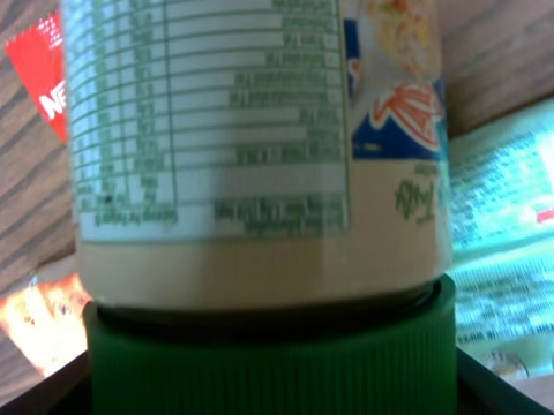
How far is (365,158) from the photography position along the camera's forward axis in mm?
61

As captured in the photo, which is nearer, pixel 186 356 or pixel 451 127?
pixel 186 356

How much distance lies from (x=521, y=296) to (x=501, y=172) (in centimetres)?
3.4

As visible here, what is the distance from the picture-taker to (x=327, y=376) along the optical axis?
2.06 inches

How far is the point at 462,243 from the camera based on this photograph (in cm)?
9.9

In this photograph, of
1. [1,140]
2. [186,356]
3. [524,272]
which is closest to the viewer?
[186,356]

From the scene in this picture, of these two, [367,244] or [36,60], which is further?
[36,60]

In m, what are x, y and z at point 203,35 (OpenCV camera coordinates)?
(-0.011, -0.026, 0.055)

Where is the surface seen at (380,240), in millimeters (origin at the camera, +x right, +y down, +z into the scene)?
(17, 5, 61)

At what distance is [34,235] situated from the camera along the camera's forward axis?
0.141 metres

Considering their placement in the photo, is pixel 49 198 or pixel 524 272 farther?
pixel 49 198

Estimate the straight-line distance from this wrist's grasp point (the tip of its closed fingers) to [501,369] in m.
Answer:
0.062

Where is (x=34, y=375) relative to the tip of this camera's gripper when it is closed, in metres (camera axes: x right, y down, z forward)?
(-0.114, 0.044, 0.079)

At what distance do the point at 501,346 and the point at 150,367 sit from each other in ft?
0.307

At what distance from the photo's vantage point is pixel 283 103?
57mm

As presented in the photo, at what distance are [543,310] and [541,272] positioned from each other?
0.035 ft

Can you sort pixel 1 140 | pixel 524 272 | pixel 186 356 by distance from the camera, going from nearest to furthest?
pixel 186 356
pixel 524 272
pixel 1 140

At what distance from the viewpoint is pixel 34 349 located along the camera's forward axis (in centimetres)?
12.9

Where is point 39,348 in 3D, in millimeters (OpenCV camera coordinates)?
(-81, 49, 128)

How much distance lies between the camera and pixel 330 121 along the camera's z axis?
0.192 ft

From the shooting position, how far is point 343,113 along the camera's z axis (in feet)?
0.195

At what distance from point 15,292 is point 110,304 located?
0.085 m

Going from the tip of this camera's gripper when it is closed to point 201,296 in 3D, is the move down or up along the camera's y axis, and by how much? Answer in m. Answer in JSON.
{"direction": "up", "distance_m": 0.021}

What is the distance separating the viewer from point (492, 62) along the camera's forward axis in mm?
101

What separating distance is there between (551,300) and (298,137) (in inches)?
3.40

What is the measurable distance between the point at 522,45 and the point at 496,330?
0.077 m

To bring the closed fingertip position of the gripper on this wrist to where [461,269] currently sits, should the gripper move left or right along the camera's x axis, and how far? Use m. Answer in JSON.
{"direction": "right", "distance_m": 0.049}
